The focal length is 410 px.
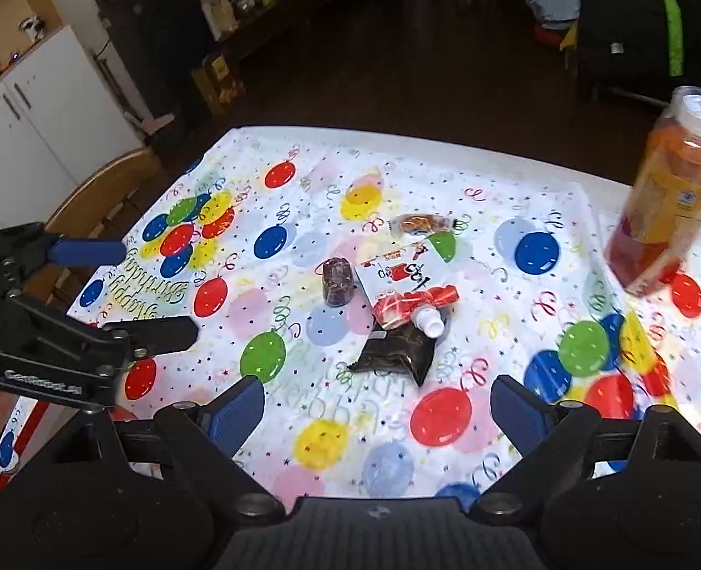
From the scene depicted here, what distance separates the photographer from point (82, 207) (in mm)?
618

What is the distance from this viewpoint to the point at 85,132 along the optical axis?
1.60 metres

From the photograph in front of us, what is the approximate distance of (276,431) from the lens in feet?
1.07

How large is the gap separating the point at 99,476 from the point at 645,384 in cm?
34.1

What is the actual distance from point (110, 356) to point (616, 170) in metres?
1.61

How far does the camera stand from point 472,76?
1799mm

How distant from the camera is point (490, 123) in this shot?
5.119ft

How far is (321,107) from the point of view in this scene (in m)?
1.92

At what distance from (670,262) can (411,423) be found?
24.7 centimetres

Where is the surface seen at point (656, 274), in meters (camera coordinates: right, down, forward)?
(0.250, -0.008, 0.274)

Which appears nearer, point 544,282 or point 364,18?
point 544,282

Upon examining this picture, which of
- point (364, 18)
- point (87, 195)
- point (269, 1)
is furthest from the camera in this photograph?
point (364, 18)

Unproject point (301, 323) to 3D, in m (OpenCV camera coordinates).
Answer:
(-0.045, 0.035, 0.380)

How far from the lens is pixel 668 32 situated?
96.8 centimetres

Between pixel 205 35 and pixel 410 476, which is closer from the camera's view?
pixel 410 476

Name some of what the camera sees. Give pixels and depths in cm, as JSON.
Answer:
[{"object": "orange juice bottle", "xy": [666, 201], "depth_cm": 22.4}, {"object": "dark round snack", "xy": [337, 280], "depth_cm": 36.2}, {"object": "dark packet", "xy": [399, 350], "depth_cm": 30.8}]

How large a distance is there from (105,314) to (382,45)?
7.663ft

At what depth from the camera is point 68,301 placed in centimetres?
63.2
